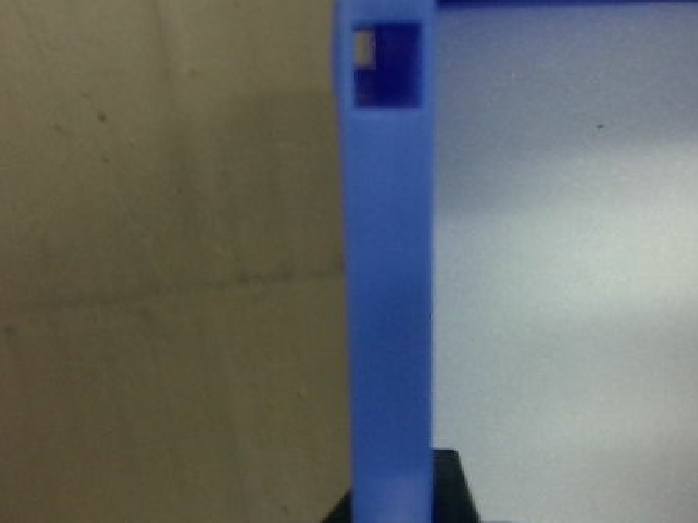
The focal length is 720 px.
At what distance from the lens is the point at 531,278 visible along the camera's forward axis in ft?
0.956

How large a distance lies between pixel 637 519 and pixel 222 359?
0.639ft

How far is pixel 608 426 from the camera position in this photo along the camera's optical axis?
12.16 inches

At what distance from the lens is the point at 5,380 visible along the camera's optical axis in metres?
0.316

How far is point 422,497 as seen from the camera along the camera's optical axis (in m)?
0.115

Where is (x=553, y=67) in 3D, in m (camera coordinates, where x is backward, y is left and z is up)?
(-0.267, -0.077, 0.072)

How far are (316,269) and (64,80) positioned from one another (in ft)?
0.406

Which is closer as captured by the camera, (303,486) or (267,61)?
(267,61)

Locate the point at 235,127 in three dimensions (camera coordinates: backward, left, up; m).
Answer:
(-0.284, 0.045, 0.053)

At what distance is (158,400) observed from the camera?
316mm

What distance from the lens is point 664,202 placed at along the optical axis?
11.08 inches

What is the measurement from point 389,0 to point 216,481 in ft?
0.905

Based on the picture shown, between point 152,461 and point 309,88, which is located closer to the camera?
point 309,88

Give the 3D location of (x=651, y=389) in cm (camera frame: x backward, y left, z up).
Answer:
(-30.4, -12.7, -5.4)

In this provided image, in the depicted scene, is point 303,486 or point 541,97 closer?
point 541,97

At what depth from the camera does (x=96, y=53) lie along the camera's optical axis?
278mm

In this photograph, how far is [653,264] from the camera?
0.947 ft

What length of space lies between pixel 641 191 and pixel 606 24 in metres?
0.066

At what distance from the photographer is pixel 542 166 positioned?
0.913 ft

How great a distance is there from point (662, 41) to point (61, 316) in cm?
26.3

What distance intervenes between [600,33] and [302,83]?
0.113 metres
